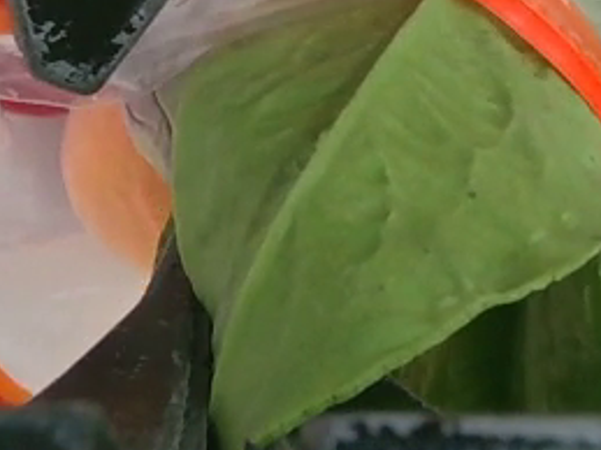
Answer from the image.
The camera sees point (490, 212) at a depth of 9.9 cm.
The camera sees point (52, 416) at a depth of 3.5 cm.
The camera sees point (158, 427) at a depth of 7.3 cm.
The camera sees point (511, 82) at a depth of 11.4 cm.
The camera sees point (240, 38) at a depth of 13.1 cm.
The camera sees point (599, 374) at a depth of 12.4 cm.
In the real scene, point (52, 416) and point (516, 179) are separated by 7.7 cm, point to point.
